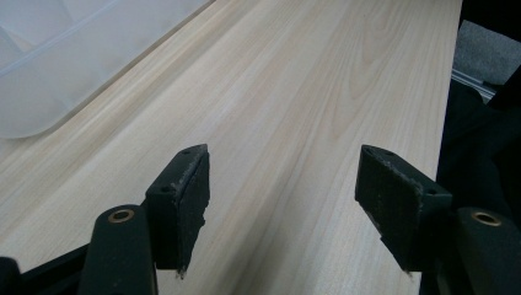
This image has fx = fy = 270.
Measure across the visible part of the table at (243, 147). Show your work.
Actual size ≈ 26.3 cm
Edge pixels: (16, 147), (439, 147)
Size in the image = 439 − 16 = 423 px
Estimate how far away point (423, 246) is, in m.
0.067
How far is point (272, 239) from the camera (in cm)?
14.1
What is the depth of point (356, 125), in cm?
18.5
